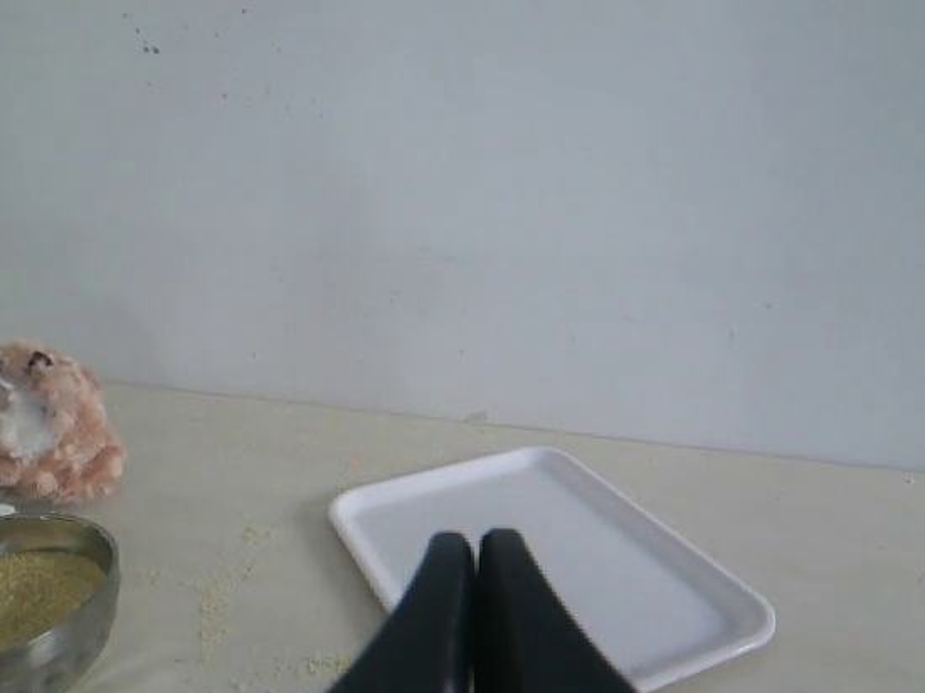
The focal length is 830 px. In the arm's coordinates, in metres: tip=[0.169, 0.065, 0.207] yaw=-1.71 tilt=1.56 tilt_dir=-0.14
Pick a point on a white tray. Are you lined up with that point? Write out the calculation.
White tray: pixel (670, 614)
Spot straight below the gripper: below the image
Offset right in the image: about 0.106 m
Offset up in the image: about 0.295 m
Image right, in the arm's axes = (cos(yaw), sin(yaw)) = (cos(-1.71), sin(-1.71)) = (-0.139, -0.990)
Image up, in the arm's axes = (-sin(yaw), cos(yaw)) = (0.990, -0.139)
Move = offset right * image right + offset up * image up = 0.106 * (-0.139, -0.990) + 0.295 * (0.990, -0.139) = (0.277, -0.146) m
Target = tip + move = (0.169, 0.065) + (0.277, -0.146) = (0.446, -0.081) m
Distance to move = sqrt(0.277^2 + (-0.146)^2) = 0.313 m
Lined up (within 0.02 m)? 0.313 >= 0.02, so no
